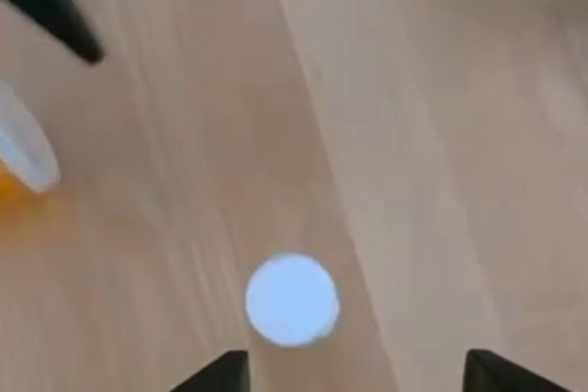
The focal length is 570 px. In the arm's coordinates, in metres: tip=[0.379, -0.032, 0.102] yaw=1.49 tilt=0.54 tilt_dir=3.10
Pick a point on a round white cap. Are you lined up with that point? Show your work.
Round white cap: at (293, 307)
Spot straight below the gripper: (337, 374)
Gap right in the image ≈ -0.014 m
Gap up in the image ≈ 0.018 m
Image right, in the arm's axes = (cos(yaw), sin(yaw)) = (cos(1.49), sin(1.49)) = (0.081, 0.997)
Image up, in the arm's axes = (-sin(yaw), cos(yaw)) = (-0.997, 0.081)
Move = gap right × image right + gap up × image up = -0.014 × (0.081, 0.997) + 0.018 × (-0.997, 0.081) = (-0.019, -0.013) m
Goal = tip + move = (0.379, -0.032) + (-0.019, -0.013) = (0.360, -0.045) m
Distance to move = √((-0.019)² + (-0.013)²) = 0.023 m
Lined up (within 0.02 m)? 0.023 ≥ 0.02, so no
